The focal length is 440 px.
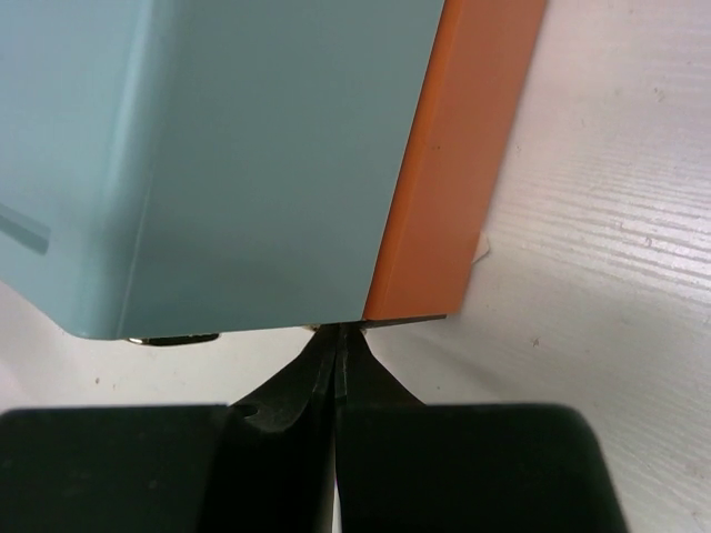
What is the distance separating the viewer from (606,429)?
0.151 m

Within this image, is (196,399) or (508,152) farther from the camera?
(196,399)

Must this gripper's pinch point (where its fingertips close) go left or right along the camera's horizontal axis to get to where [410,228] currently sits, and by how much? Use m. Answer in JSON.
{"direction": "right", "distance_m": 0.020}

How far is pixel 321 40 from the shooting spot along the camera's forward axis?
7.7 centimetres

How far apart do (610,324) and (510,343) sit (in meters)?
0.035

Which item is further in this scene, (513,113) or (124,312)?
(513,113)

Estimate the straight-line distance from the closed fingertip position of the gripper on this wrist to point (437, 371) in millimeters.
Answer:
59

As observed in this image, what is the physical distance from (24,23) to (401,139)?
7.6cm

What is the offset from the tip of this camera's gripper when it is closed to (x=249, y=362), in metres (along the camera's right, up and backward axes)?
(-0.056, -0.033, -0.099)

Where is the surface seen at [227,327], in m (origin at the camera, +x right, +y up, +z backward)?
(-0.023, -0.010, -0.079)

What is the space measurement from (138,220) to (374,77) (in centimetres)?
5.8

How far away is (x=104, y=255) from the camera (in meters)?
0.059

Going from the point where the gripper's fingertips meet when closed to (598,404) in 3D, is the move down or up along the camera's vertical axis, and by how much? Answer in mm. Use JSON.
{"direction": "down", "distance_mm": 28}

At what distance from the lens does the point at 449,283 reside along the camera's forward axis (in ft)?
0.520

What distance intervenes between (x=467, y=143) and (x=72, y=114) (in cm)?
10.8

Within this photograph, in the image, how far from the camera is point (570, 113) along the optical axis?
163mm

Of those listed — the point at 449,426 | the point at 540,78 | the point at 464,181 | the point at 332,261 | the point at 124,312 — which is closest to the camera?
the point at 449,426

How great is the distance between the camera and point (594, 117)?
0.159 m

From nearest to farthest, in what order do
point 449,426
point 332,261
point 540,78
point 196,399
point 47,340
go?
point 449,426
point 332,261
point 540,78
point 196,399
point 47,340

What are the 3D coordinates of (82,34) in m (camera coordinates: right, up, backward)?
(-0.039, 0.033, -0.061)

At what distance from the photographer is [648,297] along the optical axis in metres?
0.147

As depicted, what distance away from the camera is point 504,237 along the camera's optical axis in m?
0.174

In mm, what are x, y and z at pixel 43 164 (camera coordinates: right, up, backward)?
(-48, 16, -66)

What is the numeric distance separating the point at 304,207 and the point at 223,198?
0.020 metres

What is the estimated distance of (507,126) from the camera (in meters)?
0.167

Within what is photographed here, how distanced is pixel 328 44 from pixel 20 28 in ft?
0.170

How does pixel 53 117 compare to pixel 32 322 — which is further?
pixel 32 322
